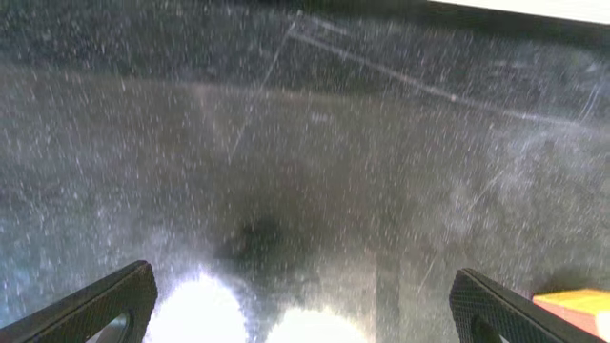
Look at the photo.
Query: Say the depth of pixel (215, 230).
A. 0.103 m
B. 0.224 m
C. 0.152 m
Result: B
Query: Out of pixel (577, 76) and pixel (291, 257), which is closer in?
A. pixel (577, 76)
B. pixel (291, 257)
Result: B
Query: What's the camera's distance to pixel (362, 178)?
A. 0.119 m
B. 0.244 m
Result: B
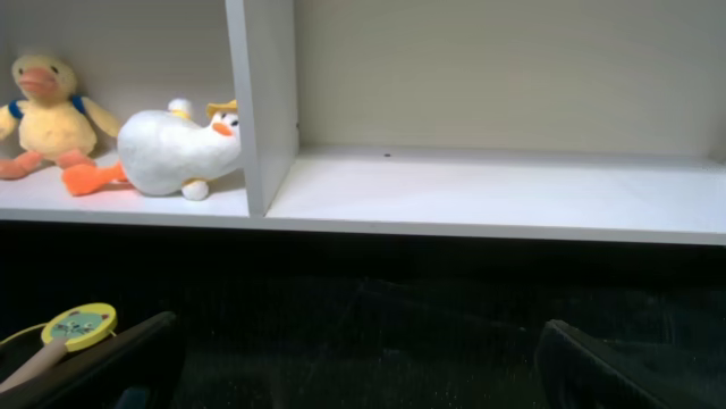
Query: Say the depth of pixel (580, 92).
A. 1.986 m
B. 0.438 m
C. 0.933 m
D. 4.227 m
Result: B
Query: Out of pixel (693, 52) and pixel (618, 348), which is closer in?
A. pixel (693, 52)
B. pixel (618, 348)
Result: B
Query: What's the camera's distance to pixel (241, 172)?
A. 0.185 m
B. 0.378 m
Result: B
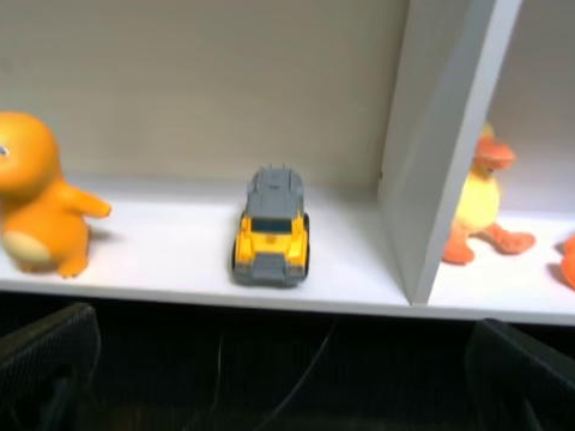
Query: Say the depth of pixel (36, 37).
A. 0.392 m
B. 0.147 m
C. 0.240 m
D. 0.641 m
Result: A
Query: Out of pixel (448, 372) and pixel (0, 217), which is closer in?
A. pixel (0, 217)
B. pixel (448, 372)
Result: A
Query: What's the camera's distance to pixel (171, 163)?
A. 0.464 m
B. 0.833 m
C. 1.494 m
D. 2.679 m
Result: A
